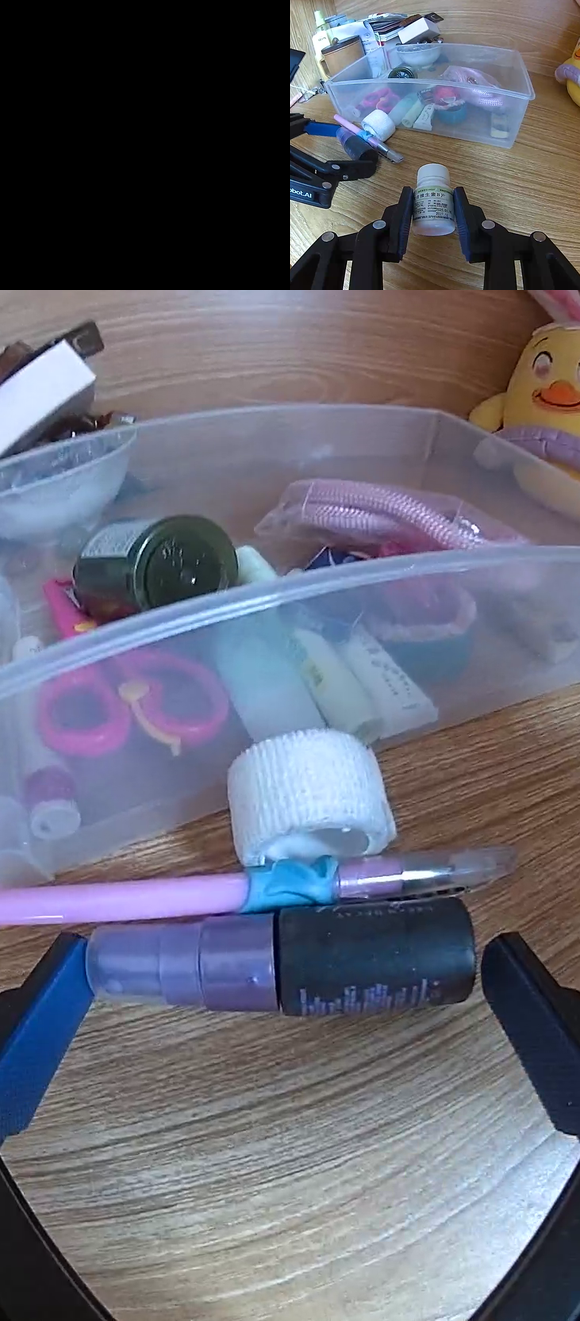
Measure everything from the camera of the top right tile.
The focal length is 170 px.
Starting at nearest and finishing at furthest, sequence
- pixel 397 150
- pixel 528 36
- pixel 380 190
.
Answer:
pixel 380 190 → pixel 397 150 → pixel 528 36

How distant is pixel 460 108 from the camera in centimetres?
16.6

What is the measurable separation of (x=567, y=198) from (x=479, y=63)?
243mm

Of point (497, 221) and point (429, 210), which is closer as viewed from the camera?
point (429, 210)

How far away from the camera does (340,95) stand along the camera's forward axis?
0.668 ft

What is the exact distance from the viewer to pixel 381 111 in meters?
0.20

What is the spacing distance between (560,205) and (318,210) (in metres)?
0.25

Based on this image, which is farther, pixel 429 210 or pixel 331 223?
pixel 331 223

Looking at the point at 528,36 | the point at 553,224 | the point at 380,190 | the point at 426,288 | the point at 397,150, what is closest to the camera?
the point at 426,288

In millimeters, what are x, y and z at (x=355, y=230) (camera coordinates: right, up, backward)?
(-73, -79, -133)

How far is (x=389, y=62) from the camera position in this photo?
1.053 feet

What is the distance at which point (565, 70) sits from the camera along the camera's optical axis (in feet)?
0.65

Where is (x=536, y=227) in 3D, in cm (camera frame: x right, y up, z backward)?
(9.0, -7.2, -11.9)

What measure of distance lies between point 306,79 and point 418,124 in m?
0.44

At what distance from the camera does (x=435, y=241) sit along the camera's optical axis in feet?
0.41

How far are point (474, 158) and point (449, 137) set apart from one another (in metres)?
0.04

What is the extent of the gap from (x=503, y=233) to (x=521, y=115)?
11.5cm

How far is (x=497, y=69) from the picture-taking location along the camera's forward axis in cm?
26.0

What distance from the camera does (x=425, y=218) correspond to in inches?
3.90

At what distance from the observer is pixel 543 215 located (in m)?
0.13

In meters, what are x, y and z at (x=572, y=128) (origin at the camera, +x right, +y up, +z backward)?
(0.210, 0.028, -0.199)

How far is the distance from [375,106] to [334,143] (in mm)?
87
